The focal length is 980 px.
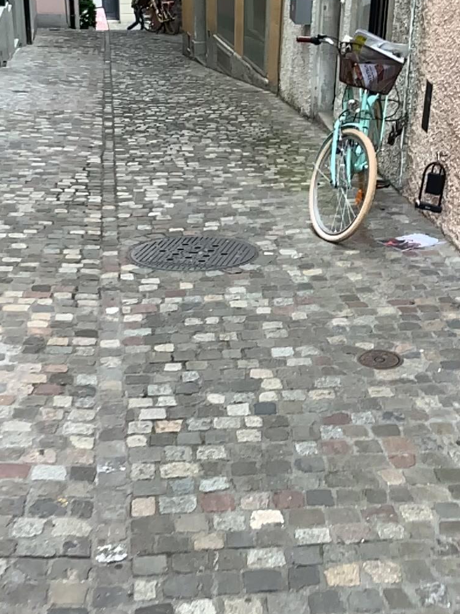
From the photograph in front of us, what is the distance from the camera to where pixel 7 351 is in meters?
3.95

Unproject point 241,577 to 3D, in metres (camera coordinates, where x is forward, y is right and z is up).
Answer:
(2.58, 0.03, -0.71)

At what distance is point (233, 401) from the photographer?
3.57 meters

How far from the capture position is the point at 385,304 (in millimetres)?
4440

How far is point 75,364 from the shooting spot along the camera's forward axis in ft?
12.7

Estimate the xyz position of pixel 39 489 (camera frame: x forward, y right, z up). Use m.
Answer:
(2.97, -0.57, -0.55)

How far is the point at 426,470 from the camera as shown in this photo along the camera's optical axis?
3.10 meters

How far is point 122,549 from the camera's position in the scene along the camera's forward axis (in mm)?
2699

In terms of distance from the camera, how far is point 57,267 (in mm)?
4886

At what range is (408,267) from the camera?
4885mm

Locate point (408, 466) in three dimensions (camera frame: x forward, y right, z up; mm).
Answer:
(3127, 574, -513)

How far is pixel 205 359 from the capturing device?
3.92m
